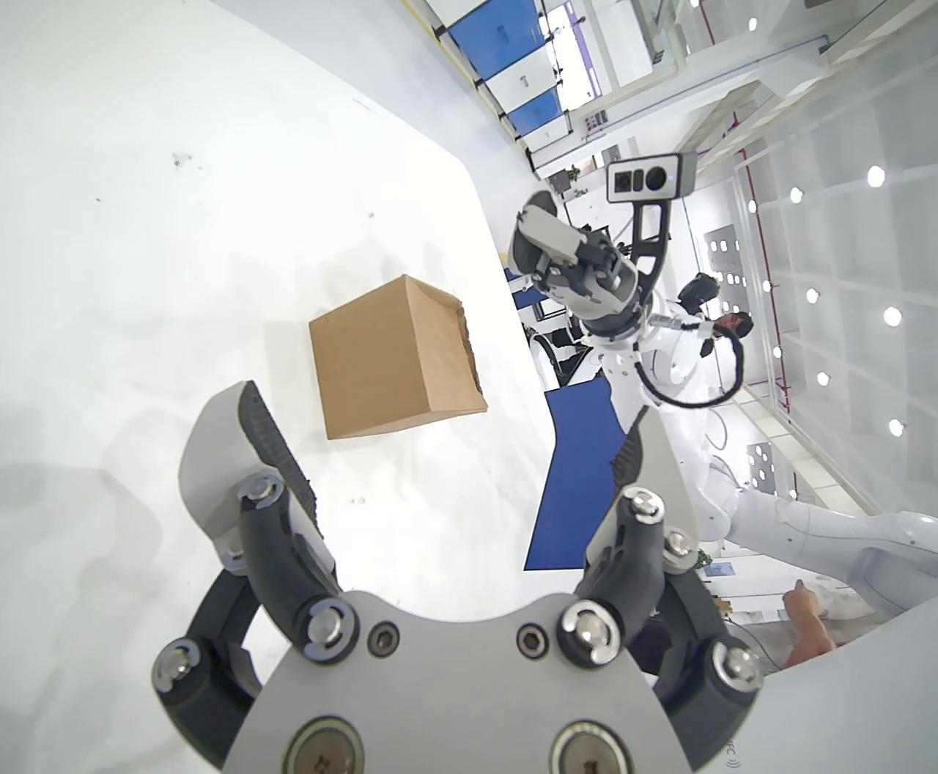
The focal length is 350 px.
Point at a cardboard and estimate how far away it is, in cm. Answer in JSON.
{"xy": [396, 363], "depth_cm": 20.3}
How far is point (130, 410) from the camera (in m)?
0.14
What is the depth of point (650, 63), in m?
4.55
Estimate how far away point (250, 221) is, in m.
0.21
